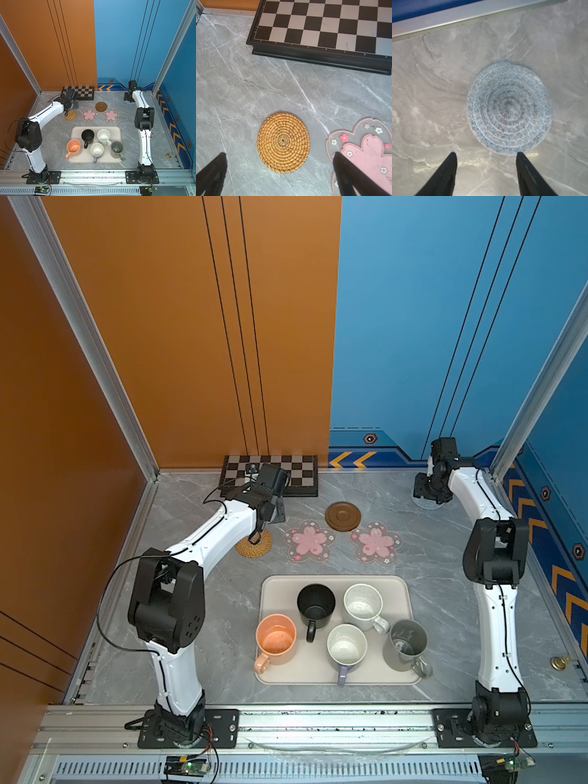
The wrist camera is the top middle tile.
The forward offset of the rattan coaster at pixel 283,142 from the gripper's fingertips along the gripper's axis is 98 millimeters.
